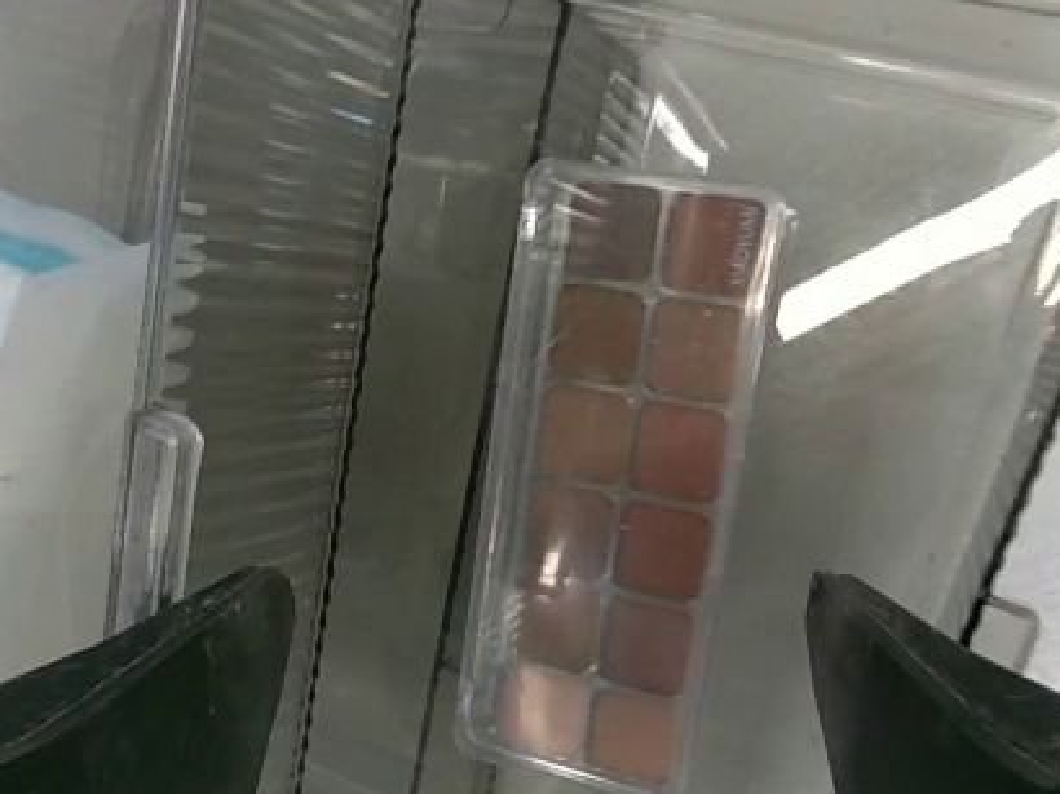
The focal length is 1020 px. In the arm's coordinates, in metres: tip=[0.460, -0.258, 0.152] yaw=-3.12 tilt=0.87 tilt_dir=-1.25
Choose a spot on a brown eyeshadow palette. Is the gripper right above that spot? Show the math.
Brown eyeshadow palette: at (642, 275)
Spot straight below the gripper: (663, 542)
Gap right in the image ≈ -0.003 m
Gap up in the image ≈ 0.054 m
Image right, in the arm's axes = (cos(yaw), sin(yaw)) = (cos(-3.12), sin(-3.12)) = (-1.000, -0.022)
Image up, in the arm's axes = (-sin(yaw), cos(yaw)) = (0.022, -1.000)
Move = gap right · image right + gap up · image up = -0.003 · (-1.000, -0.022) + 0.054 · (0.022, -1.000) = (0.004, -0.054) m
Target = tip + move = (0.460, -0.258) + (0.004, -0.054) = (0.464, -0.312) m
Length of the move = √(0.004² + (-0.054)²) = 0.054 m
Lined up (within 0.02 m)? 0.054 ≥ 0.02, so no
